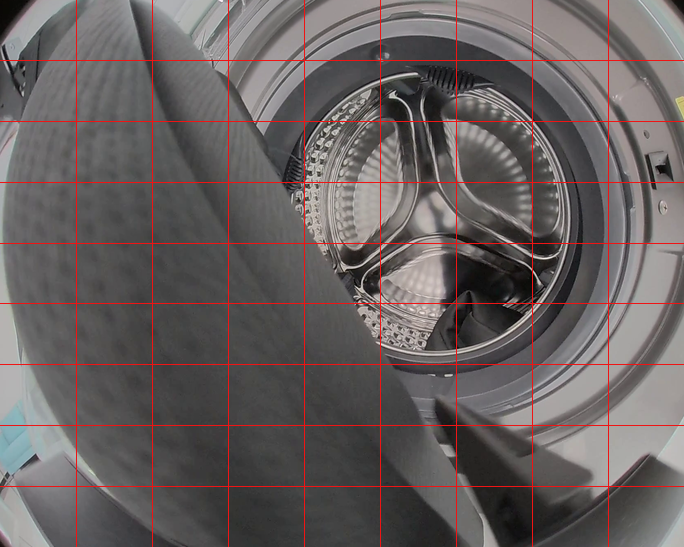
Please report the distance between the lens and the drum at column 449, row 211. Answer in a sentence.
The camera is separated from the drum at column 449, row 211 by 345 millimeters.
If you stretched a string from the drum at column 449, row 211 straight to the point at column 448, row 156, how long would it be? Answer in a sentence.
The Euclidean distance from the drum at column 449, row 211 to the point at column 448, row 156 measures 100 millimeters.
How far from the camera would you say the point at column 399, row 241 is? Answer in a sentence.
The distance from the camera to the point at column 399, row 241 is 424 millimeters.
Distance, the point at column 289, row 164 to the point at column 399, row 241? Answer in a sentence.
The segment joining the point at column 289, row 164 and the point at column 399, row 241 has a length of 276 millimeters.
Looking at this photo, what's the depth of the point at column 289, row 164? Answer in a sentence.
The camera is separated from the point at column 289, row 164 by 217 millimeters.
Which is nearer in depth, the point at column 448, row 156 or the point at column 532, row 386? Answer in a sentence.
Looking at the point at column 448, row 156 and the point at column 532, row 386, what sits nearer the lens is the point at column 532, row 386.
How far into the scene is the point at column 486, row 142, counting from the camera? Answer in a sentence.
The estimated depth of the point at column 486, row 142 from the camera is 295 millimeters.
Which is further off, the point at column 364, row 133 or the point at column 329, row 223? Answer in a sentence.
Comparing the point at column 364, row 133 with the point at column 329, row 223, the object at greater depth is the point at column 329, row 223.
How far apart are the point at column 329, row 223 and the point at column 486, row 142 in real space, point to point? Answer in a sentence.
The distance separating the point at column 329, row 223 and the point at column 486, row 142 is roughly 374 millimeters.
